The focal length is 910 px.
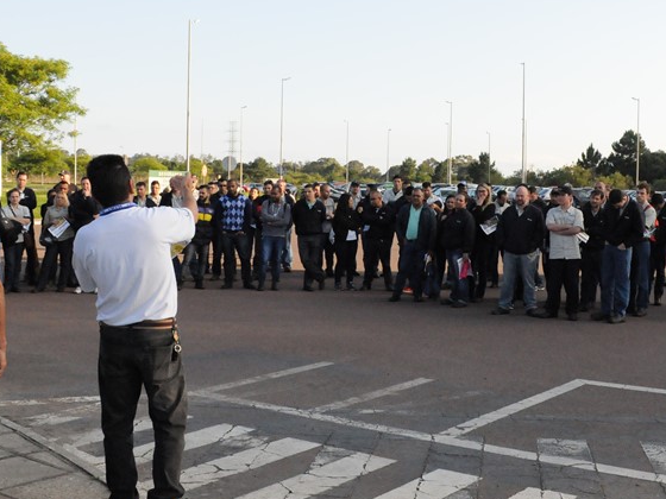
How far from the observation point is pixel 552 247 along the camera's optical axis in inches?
504

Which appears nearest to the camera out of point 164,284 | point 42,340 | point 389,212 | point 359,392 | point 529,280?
point 164,284

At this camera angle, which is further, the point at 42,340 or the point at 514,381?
the point at 42,340

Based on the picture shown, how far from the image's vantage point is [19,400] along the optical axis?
7.91 m

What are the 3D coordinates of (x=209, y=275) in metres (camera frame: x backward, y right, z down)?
(-18.70, -2.47, 0.51)

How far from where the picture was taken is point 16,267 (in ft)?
51.3

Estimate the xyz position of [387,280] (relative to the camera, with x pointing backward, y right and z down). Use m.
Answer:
(-16.40, 0.98, 0.57)

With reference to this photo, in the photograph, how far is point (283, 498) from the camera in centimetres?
548

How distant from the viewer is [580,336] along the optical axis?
11.4 metres

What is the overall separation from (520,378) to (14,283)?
32.2 feet

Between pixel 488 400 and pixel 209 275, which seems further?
pixel 209 275

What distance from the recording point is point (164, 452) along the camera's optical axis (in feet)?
15.7

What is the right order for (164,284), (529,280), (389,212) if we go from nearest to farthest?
1. (164,284)
2. (529,280)
3. (389,212)

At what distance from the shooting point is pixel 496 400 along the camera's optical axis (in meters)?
7.94

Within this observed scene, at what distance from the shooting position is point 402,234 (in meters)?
15.1

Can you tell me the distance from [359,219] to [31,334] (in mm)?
6875

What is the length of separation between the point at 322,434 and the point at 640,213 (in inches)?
293

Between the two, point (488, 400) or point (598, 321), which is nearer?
point (488, 400)

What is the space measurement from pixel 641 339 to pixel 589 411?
404cm

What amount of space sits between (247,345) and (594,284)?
5677mm

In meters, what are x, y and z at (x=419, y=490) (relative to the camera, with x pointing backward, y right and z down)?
(-5.58, 0.53, 1.46)

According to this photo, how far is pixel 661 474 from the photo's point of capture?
586 centimetres

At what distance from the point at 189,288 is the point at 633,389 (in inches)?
381
